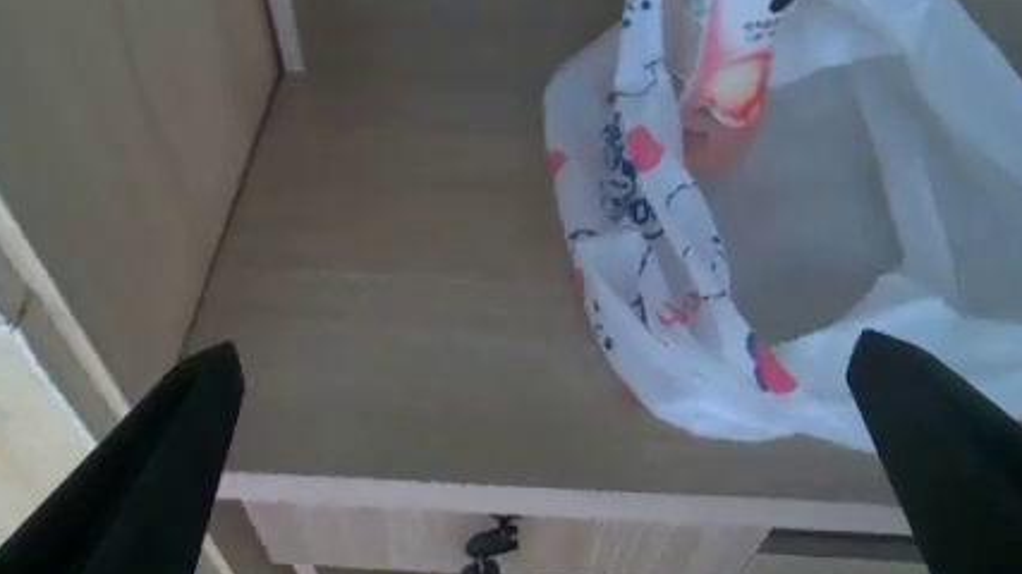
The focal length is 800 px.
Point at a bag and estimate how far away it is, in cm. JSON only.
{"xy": [913, 218], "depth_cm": 44.5}
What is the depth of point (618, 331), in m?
0.38
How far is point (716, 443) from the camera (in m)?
0.38
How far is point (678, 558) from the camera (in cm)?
45.3
